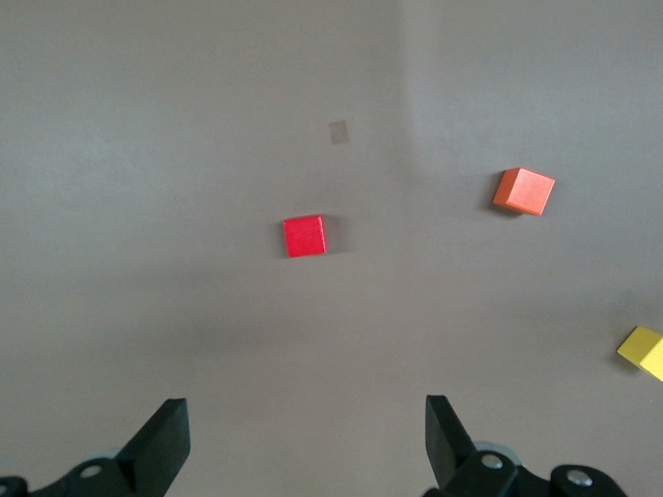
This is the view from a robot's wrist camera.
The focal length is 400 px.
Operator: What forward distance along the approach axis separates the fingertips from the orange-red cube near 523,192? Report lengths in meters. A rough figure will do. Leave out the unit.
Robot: 0.36
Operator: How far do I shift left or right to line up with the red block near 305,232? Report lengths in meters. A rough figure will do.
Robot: left: 0.03
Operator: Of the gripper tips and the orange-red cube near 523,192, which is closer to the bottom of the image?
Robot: the gripper tips
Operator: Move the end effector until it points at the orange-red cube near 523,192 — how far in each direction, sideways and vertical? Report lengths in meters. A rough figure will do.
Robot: right: 0.25 and up: 0.11
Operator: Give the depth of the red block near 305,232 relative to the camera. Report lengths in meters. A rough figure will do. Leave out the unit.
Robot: 0.52
